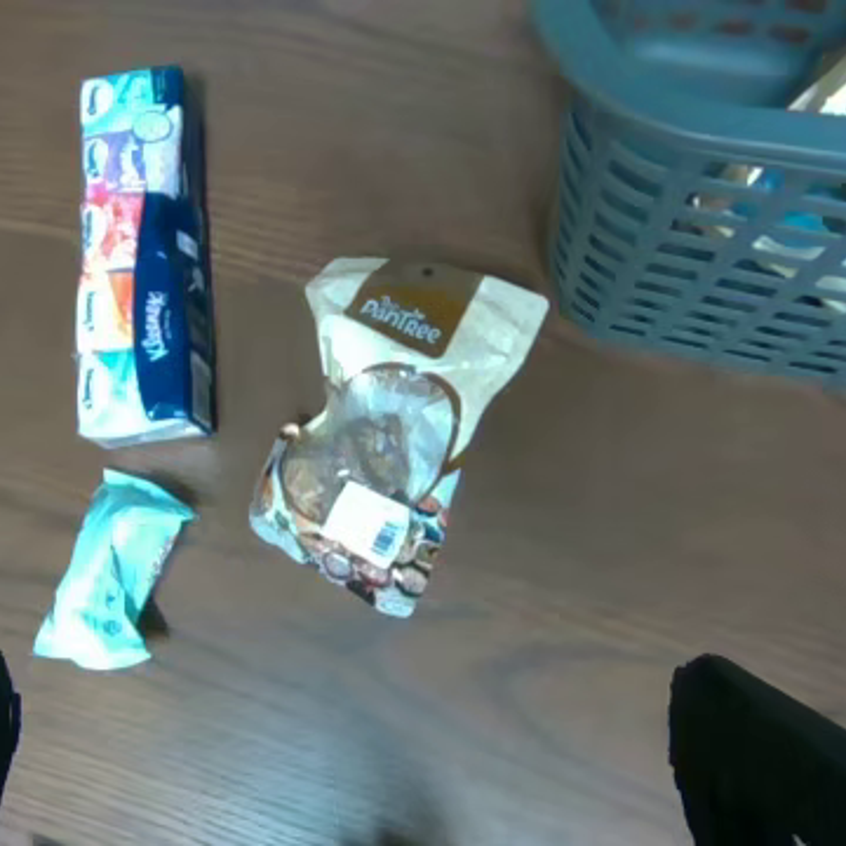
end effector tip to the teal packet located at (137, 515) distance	383 mm.
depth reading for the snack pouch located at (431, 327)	471 mm.
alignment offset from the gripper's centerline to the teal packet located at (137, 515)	121 mm to the left, 179 mm down.
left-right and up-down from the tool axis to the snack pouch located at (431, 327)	56 mm to the right, 82 mm down.
